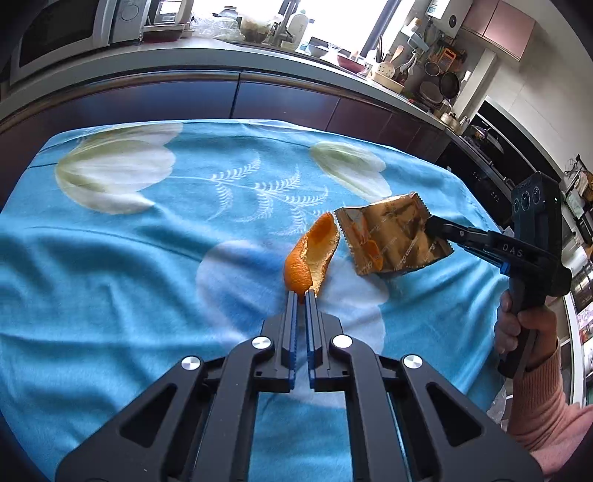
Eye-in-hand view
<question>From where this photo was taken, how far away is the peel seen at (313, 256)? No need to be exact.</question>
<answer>Somewhere near 15 centimeters.</answer>
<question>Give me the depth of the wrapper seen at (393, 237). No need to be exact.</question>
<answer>It's 19 centimeters away.</answer>
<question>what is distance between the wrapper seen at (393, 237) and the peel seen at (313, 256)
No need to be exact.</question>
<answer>Looks like 9 centimeters.</answer>
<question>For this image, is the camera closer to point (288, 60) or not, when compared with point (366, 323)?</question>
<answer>No</answer>
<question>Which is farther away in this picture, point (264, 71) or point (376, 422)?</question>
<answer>I'd go with point (264, 71).</answer>
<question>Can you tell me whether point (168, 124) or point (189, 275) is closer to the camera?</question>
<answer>Point (189, 275).</answer>
